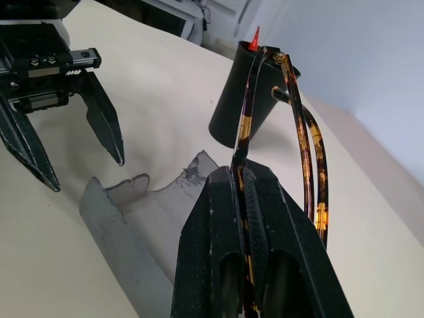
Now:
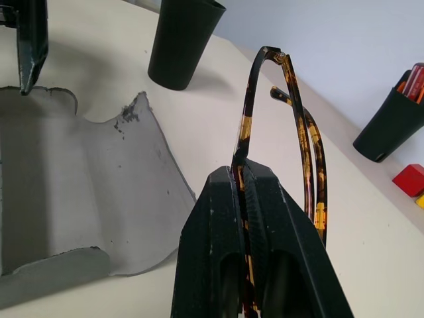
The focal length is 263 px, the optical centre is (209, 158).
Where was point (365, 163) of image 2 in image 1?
out of view
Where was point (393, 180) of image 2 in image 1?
out of view
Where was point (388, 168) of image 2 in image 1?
out of view
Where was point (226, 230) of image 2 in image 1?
on the gripper
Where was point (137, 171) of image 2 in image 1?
[174, 252]
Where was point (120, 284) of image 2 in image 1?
out of view
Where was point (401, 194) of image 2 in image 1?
out of view
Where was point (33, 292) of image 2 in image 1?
out of view
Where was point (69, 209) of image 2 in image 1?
[90, 296]
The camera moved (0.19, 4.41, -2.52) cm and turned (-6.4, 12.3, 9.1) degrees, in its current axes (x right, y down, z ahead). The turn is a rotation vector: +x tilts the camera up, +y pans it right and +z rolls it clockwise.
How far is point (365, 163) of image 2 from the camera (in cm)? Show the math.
In image 1: out of view, so can't triangulate
Depth ≈ 47.4 cm
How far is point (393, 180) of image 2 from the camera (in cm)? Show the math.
In image 1: out of view, so can't triangulate
Depth ≈ 45.9 cm
